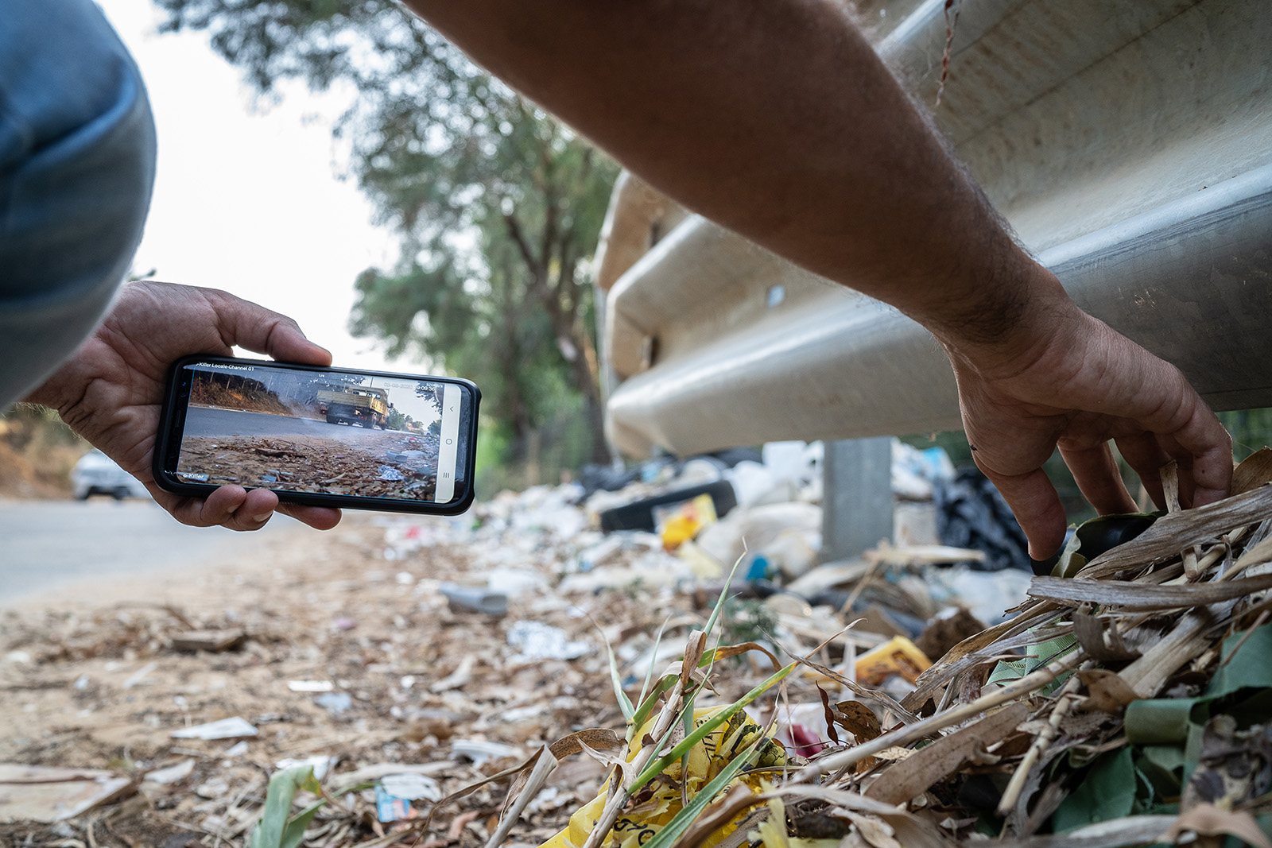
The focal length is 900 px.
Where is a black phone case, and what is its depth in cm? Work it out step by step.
Position in the image: (304, 498)
Opposite edges: (159, 427), (475, 468)
Size in the image = √((475 - 159)² + (468 - 427)²) = 319 px
True size ≈ 15.3 cm
Distance = focal length · true size / size in the image = 900 · 15.3 / 319 = 43.2 cm
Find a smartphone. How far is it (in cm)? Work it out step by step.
Position in the image: (319, 435)
Opposite edges: (162, 420), (475, 447)
Size in the image = √((475 - 162)² + (447 - 420)²) = 314 px
True size ≈ 15.4 cm
Distance = focal length · true size / size in the image = 900 · 15.4 / 314 = 44.1 cm
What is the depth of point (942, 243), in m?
0.279
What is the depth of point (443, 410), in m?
0.448
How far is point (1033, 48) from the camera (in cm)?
41.2
